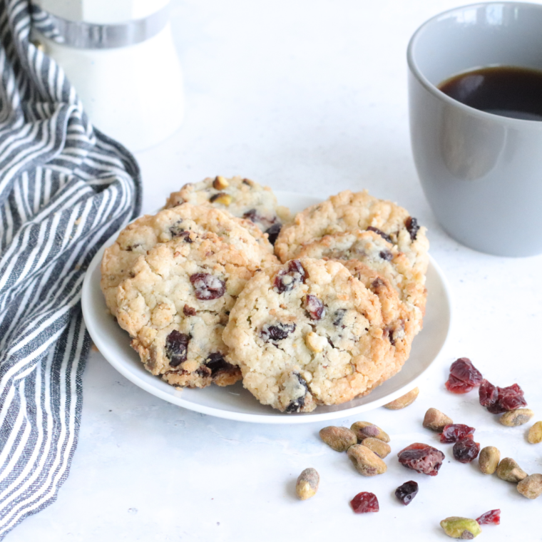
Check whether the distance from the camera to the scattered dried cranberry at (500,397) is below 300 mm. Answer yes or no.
no
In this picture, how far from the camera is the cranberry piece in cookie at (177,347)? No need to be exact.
455 mm
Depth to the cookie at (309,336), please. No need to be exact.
448 mm
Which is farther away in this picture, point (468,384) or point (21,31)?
point (21,31)
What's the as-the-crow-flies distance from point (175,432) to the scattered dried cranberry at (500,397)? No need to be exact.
141 mm
